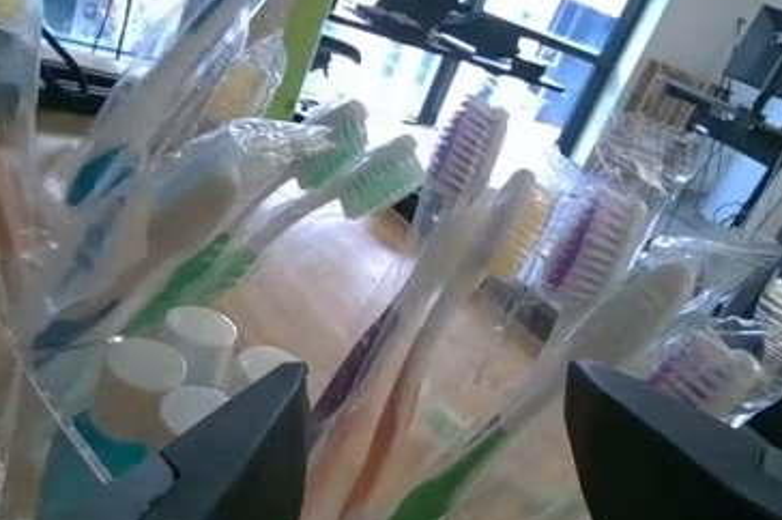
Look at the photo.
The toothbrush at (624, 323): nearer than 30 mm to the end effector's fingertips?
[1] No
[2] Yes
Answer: [1] No
